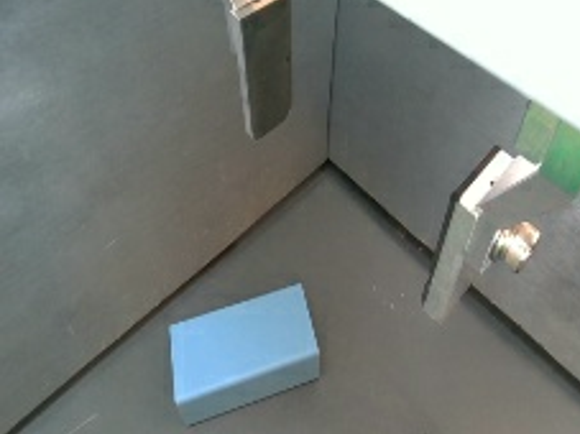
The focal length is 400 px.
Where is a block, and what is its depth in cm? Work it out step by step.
Pixel: (256, 348)
Endpoints: (174, 377), (312, 331)
Size in pixels = √((312 − 174)² + (377 − 331)²) = 145 px
Actual size ≈ 9.8 cm
Distance = focal length × actual size ÷ size in pixels = 400 × 9.8 ÷ 145 = 27.0 cm
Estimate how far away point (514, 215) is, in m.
0.102
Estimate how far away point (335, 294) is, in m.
0.343
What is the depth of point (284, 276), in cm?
35.1
